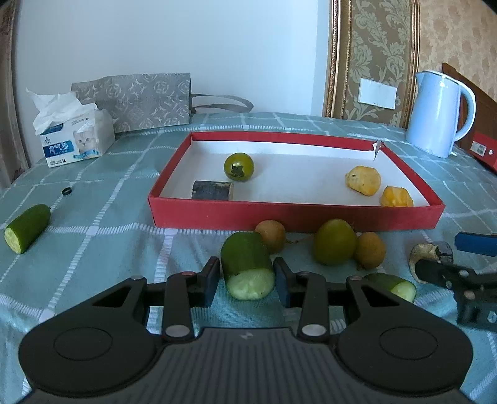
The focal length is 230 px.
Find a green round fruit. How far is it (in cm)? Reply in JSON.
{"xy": [335, 239], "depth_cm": 16.6}
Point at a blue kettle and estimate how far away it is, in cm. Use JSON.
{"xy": [432, 129], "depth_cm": 45.7}
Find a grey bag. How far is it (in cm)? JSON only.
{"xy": [139, 101], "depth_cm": 43.0}
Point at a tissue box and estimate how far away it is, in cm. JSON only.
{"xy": [85, 136], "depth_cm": 32.1}
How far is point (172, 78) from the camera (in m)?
0.422
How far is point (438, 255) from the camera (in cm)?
13.8
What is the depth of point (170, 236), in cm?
20.1
